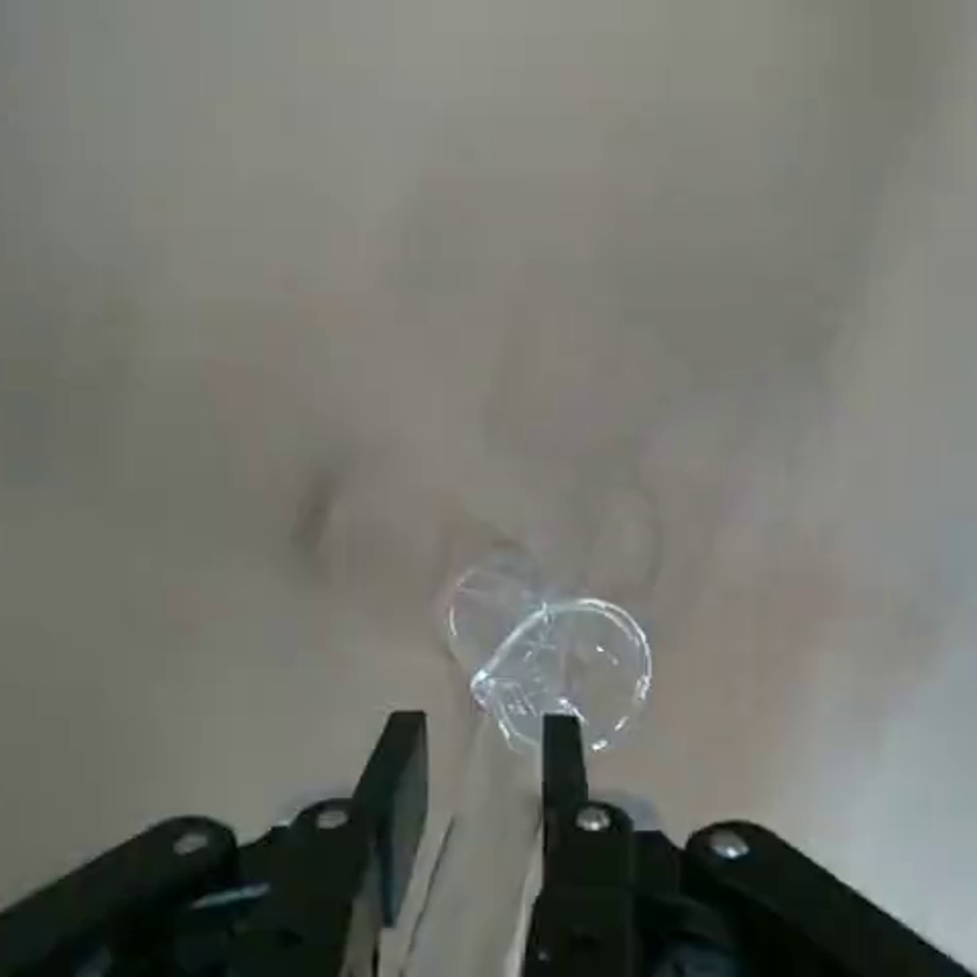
Prompt: If we only count the gripper's forward direction, how far is the tube near (479, 855) from the fingertips (inches)? Tell me briefly.
Response: Around 4.8 in forward.

Prompt: what correction lines the end effector up with the tube near (479, 855)? horizontal and vertical
(in inches) Tell me briefly.
Response: Roughly 0.5 in left and 3.8 in down.

